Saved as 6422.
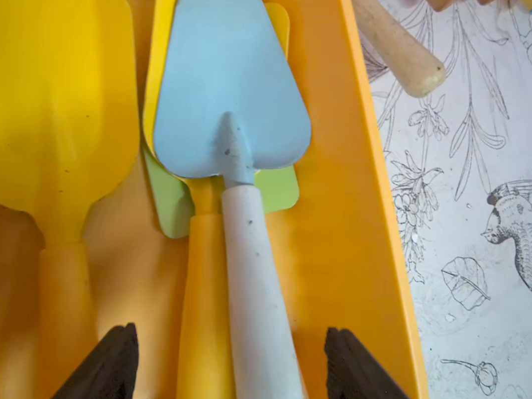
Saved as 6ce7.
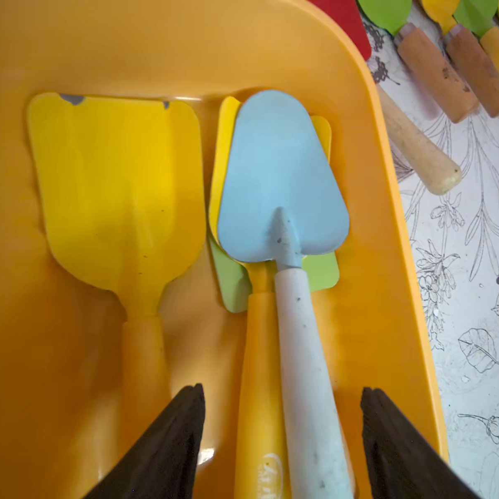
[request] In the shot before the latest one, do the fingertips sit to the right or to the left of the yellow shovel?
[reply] right
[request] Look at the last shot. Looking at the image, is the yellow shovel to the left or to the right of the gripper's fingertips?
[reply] left
